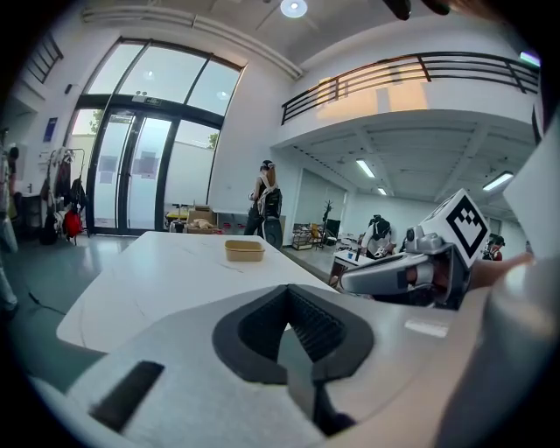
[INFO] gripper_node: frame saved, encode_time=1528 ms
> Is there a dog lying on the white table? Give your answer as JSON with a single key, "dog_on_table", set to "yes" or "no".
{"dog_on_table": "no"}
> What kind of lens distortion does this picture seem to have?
Wide-angle fisheye distortion
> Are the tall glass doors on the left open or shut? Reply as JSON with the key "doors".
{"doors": "shut"}
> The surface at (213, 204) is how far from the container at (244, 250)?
2.52m
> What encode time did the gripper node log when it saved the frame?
The logged encode time was 1528 ms.
